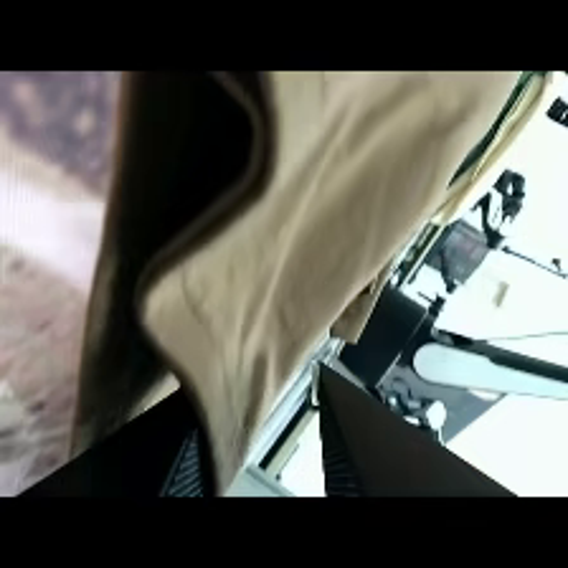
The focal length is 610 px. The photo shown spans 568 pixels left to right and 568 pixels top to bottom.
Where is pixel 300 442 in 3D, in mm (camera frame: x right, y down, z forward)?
(57, 240, 983)

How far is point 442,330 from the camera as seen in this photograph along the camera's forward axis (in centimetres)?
82.2

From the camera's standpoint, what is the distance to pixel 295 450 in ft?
3.205

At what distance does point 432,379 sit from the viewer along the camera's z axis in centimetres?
83.5

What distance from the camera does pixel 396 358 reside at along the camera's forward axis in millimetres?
827

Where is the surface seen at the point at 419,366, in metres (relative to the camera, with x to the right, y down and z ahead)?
(0.209, 0.098, 0.822)

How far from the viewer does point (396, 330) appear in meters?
0.808

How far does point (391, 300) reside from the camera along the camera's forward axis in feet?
2.696

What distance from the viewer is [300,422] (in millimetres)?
982

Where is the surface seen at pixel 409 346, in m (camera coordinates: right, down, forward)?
(0.194, 0.070, 0.816)

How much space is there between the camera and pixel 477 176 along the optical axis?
90.4 centimetres

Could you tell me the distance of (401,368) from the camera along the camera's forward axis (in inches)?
33.13
